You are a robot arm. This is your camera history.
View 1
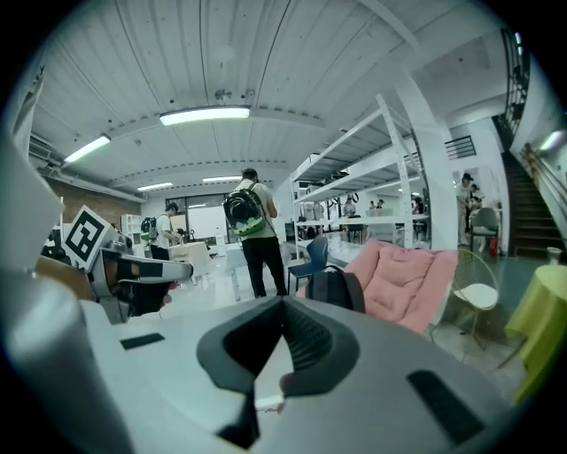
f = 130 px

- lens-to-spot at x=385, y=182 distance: 1.30 m
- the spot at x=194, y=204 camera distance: 4.36 m
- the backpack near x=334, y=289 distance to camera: 0.60 m
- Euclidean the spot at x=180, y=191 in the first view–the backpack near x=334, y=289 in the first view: 5.62 m
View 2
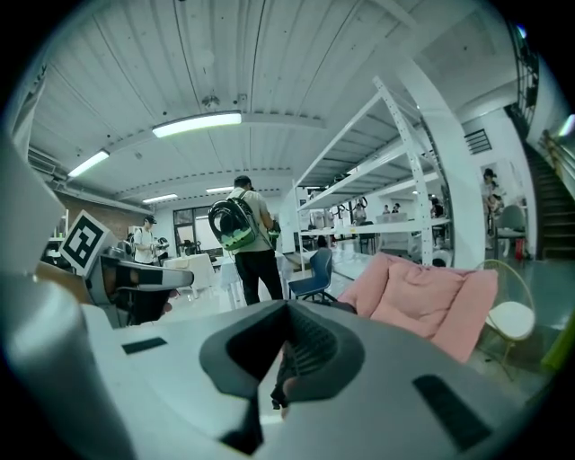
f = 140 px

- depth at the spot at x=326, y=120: 1.86 m
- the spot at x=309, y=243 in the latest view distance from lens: 5.32 m
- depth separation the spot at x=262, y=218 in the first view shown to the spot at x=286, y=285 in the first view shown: 0.81 m
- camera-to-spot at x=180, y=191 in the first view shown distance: 4.08 m
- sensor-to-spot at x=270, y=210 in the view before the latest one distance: 1.40 m
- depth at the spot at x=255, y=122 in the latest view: 1.60 m
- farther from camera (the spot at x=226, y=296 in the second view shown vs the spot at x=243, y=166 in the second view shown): the spot at x=243, y=166 in the second view shown
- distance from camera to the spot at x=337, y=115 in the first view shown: 1.69 m
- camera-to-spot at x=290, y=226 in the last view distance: 5.12 m
